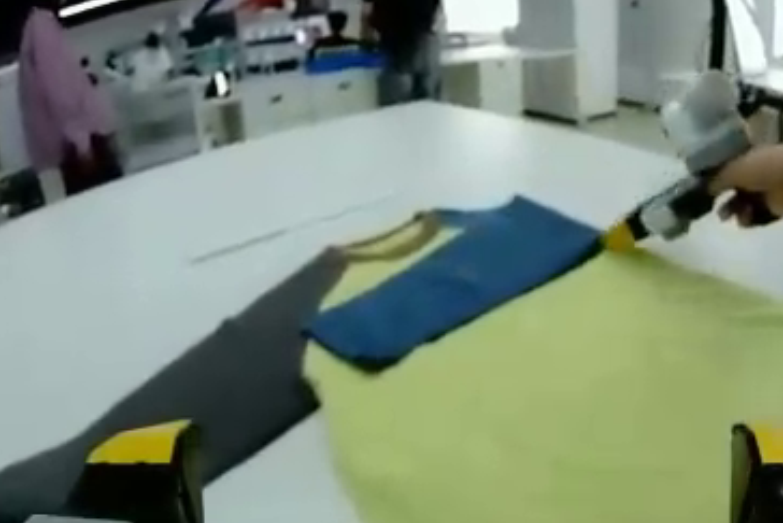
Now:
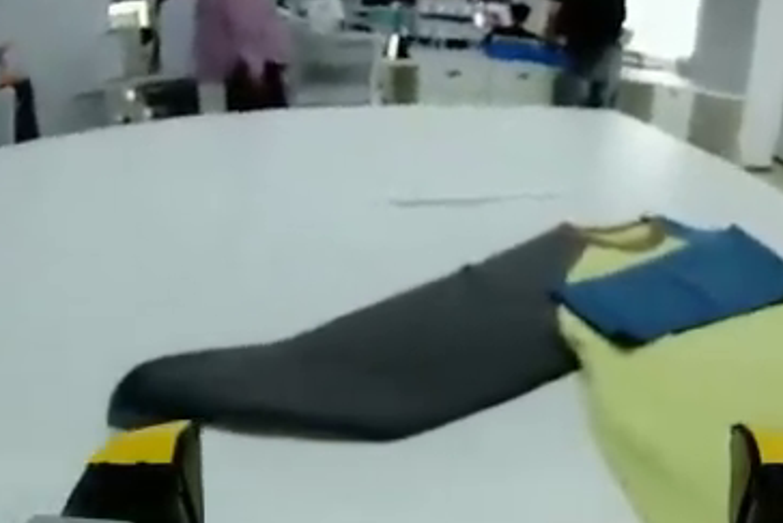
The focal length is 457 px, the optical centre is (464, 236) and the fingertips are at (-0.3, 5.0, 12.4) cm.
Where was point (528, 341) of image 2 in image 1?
[272, 388]
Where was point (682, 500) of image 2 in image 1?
out of view
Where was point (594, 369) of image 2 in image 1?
[332, 403]
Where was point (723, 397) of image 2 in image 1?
[495, 395]
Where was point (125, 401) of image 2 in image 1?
out of view
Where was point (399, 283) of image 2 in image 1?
[175, 350]
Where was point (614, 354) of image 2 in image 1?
[359, 380]
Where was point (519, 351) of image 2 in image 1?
[262, 402]
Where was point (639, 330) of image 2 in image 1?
[387, 348]
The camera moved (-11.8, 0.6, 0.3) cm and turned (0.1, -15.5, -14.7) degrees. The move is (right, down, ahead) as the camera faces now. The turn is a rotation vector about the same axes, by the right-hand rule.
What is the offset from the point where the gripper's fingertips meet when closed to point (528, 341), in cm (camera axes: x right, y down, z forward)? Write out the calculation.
Same point in image 1: (272, 388)
Lens distortion: too large to triangulate
Depth ≈ 31.8 cm
Right of the camera ≈ 4.5 cm
Down from the camera ≈ 7.5 cm
From the fingertips = (right, down, depth) − fingertips = (4.5, 7.5, 31.8) − (-0.3, 5.0, 12.4) = (4.8, 2.5, 19.4) cm
Between the fingers? no
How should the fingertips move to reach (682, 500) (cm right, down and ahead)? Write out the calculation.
Same point in image 1: out of view, so can't triangulate
Depth ≈ 18.8 cm
Right of the camera ≈ 11.3 cm
Down from the camera ≈ 13.7 cm
From the fingertips = (right, down, depth) − fingertips = (11.3, 13.7, 18.8) − (-0.3, 5.0, 12.4) = (11.6, 8.7, 6.4) cm
Between the fingers? no
